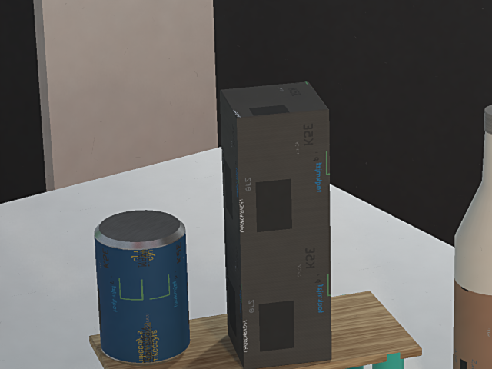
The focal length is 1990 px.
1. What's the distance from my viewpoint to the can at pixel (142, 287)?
About 159 cm from the camera.
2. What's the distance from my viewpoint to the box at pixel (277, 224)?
About 157 cm from the camera.
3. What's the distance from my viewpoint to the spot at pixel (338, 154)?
About 406 cm from the camera.
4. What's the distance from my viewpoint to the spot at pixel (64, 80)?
About 379 cm from the camera.
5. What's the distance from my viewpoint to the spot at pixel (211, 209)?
About 224 cm from the camera.
